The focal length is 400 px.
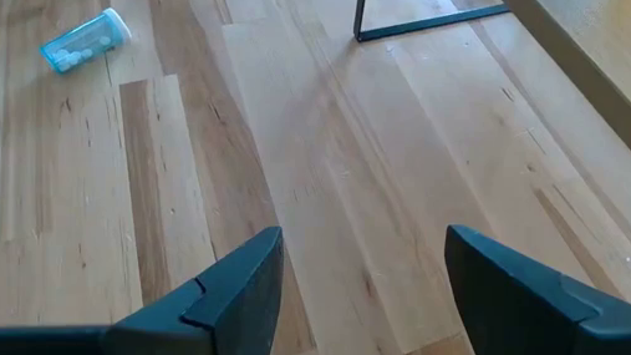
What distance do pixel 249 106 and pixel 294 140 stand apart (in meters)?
0.046

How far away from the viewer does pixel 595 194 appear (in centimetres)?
27.9

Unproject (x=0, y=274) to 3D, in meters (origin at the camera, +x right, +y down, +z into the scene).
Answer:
(-0.182, 0.056, 0.239)

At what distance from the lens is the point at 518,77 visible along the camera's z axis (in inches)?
13.19

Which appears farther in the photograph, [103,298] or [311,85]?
[311,85]

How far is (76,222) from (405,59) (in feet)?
0.899

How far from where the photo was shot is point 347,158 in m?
0.288

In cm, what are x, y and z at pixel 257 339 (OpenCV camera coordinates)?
(-1.1, 3.2, 8.0)

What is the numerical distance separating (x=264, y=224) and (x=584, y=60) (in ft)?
0.626

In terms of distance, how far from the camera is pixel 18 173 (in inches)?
10.73

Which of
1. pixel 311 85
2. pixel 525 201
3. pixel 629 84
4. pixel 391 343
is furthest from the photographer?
pixel 311 85

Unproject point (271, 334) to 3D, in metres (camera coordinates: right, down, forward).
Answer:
(-0.010, 0.036, 0.093)

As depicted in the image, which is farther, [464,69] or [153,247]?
[464,69]

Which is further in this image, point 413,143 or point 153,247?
point 413,143

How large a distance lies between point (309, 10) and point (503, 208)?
0.792 ft

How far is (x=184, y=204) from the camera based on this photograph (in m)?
0.266

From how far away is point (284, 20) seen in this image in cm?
36.1

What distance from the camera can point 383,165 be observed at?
11.25 inches

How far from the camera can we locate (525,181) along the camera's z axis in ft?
0.928

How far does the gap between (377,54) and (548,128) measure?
0.495ft

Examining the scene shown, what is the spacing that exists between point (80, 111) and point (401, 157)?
0.238 meters

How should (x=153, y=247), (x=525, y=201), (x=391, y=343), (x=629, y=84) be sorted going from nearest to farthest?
(x=629, y=84)
(x=391, y=343)
(x=153, y=247)
(x=525, y=201)

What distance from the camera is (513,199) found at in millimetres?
275
